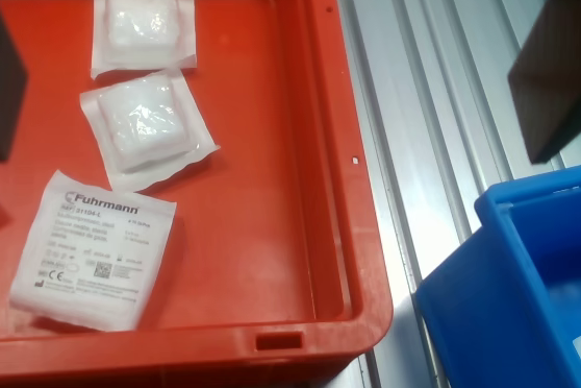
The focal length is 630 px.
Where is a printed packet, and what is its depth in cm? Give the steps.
Pixel: (96, 247)
Edges: (72, 324), (110, 191)
Apparent span = √((110 - 72)² + (324 - 191)²) = 138 px
Real span ≈ 7.6 cm
Distance from the camera = focal length · real span / apparent span = 630 · 7.6 / 138 = 34.7 cm
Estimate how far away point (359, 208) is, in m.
0.32
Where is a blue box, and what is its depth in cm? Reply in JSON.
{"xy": [521, 281], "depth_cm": 27.3}
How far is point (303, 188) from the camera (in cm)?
39.9
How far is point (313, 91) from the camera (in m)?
0.37
